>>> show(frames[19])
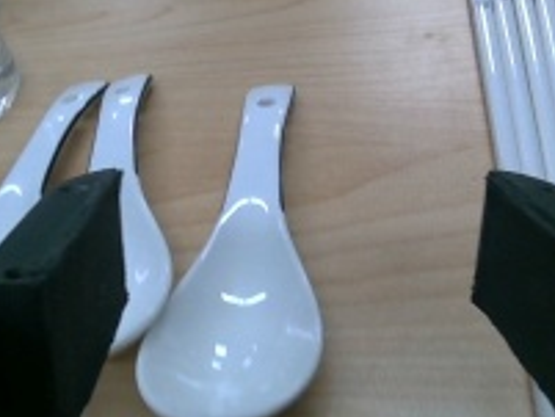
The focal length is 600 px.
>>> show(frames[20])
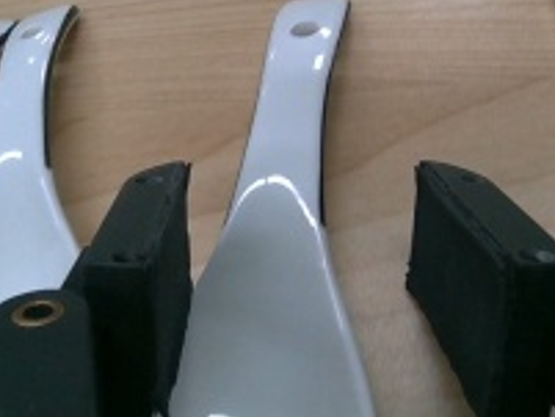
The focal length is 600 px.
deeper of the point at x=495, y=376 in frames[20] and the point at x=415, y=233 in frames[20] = The point at x=415, y=233 in frames[20]
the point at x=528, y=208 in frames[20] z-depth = 11.4 centimetres
